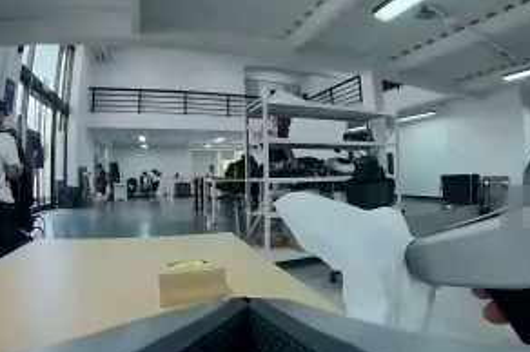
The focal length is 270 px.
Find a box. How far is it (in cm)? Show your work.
Pixel: (195, 282)
Edges: (160, 289), (226, 275)
Size in pixels = √((226 - 160)² + (289 - 275)²) = 67 px
Real size ≈ 15.8 cm
Distance from the camera = focal length × real size / size in pixels = 270 × 15.8 / 67 = 63.7 cm
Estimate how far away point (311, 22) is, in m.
2.789
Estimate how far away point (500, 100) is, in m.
4.284
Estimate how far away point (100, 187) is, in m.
4.929
